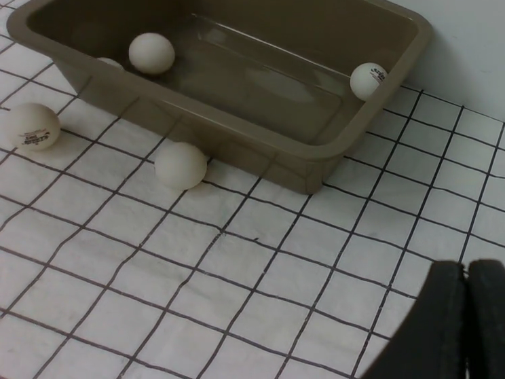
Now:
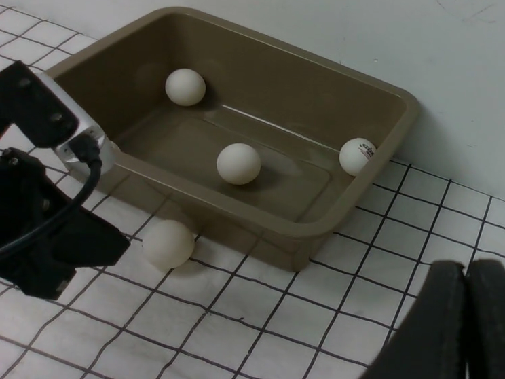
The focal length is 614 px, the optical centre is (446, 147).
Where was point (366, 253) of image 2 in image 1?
[378, 178]
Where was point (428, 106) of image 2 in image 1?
[441, 29]
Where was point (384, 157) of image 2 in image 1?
[395, 83]
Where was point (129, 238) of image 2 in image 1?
[141, 160]
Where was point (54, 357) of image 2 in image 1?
[73, 274]
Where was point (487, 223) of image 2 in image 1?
[500, 149]
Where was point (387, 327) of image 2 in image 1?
[400, 248]
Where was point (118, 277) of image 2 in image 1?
[132, 198]
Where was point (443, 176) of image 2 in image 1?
[455, 102]
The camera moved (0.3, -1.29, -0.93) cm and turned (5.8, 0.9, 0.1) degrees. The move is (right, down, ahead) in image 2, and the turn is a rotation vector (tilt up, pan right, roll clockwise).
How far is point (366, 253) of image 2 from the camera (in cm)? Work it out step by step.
In image 1: (378, 178)
Lens distortion: small
Corrected for the turn = (378, 178) rotated by (-5.8, -0.9, -0.1) degrees = (368, 241)
Shift in y = 241 - 253 = -12 px
Pixels from centre = 241 - 147 = 94 px
Depth = (focal length * move down - pixels from centre * move ahead) / shift = (614 * (-1.29) - 94 * (-0.93)) / (-12) = (-792.06 - (-87.42)) / (-12) = -704.64 / (-12) = 58.7 cm
